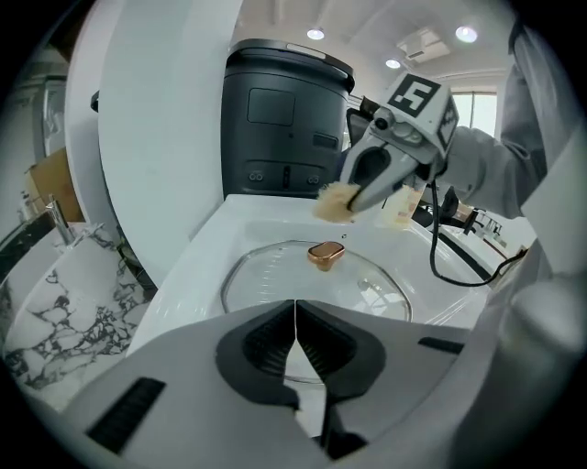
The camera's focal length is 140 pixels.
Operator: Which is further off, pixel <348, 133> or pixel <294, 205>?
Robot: pixel <348, 133>
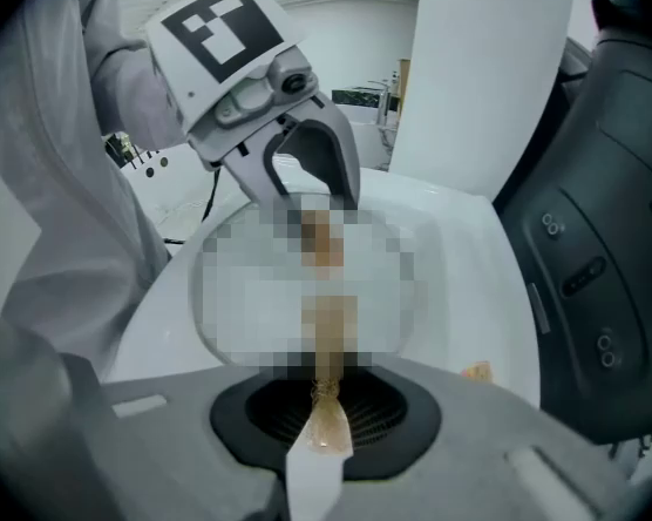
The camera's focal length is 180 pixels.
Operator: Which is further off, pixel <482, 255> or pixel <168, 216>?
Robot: pixel <168, 216>
